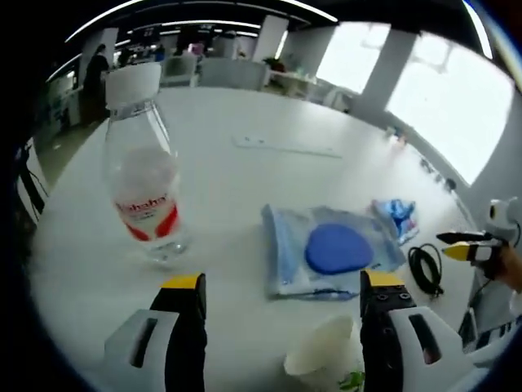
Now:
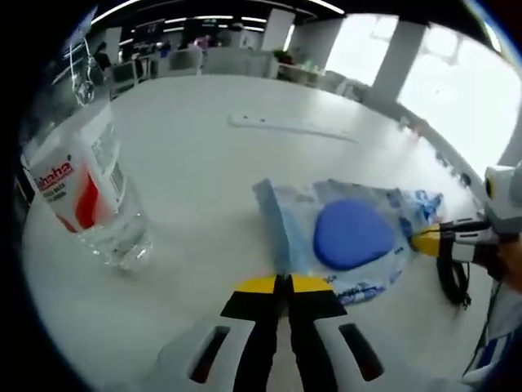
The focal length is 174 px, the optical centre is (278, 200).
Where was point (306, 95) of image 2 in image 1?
[298, 111]
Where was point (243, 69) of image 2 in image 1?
[238, 81]
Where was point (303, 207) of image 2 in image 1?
[299, 220]
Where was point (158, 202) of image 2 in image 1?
[185, 217]
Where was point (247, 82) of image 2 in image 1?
[243, 96]
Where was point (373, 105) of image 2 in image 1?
[362, 115]
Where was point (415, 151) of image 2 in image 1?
[399, 160]
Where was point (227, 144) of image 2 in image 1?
[234, 166]
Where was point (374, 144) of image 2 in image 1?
[359, 159]
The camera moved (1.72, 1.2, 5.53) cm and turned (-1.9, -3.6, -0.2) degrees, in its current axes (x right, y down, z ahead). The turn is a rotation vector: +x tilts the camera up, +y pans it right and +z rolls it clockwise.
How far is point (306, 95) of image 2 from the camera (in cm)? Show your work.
Same point in image 1: (298, 111)
Lens distortion: too large to triangulate
Estimated depth ≈ 57.0 cm
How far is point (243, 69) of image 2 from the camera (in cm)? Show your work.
Same point in image 1: (238, 81)
Lens distortion: too large to triangulate
Estimated depth ≈ 85.8 cm
